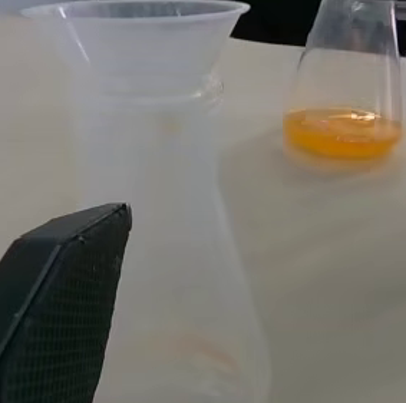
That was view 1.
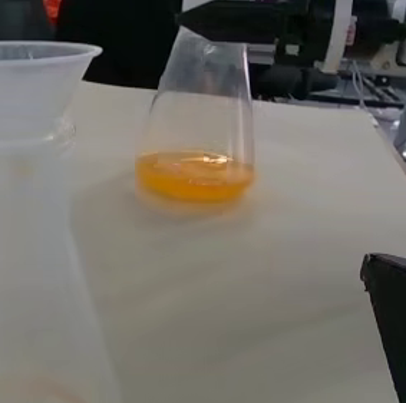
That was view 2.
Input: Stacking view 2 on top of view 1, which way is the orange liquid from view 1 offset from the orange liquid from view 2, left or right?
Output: right
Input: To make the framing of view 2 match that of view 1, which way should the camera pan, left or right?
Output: left
